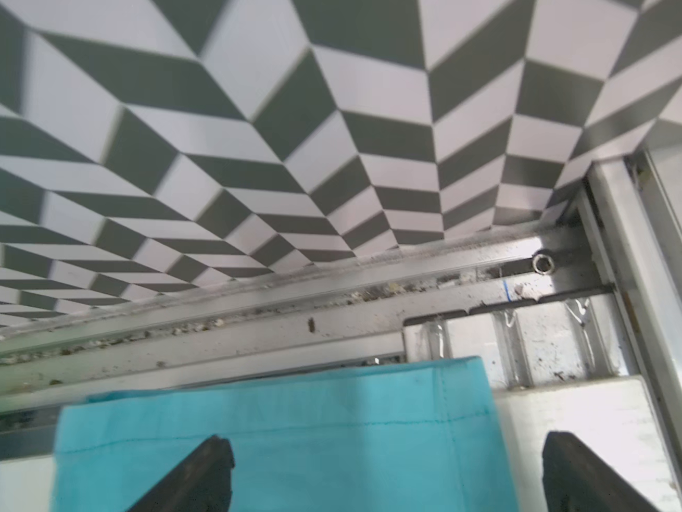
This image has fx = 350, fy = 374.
(1) Tell me the gap between the fingertips and the cloth near (378, 425). [inches] Just the number.
Solution: 1.3
